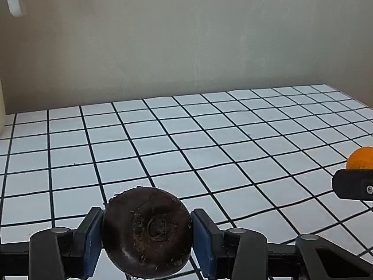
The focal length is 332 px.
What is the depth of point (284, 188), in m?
0.301
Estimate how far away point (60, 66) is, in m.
0.477
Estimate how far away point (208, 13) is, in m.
0.501
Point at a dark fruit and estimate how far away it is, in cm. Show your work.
Location: (146, 240)
Opposite edges: (147, 186), (147, 278)
Size in pixels = 278 - 186 = 92 px
Actual size: about 3.7 cm
Depth = focal length * actual size / size in pixels = 332 * 3.7 / 92 = 13.4 cm
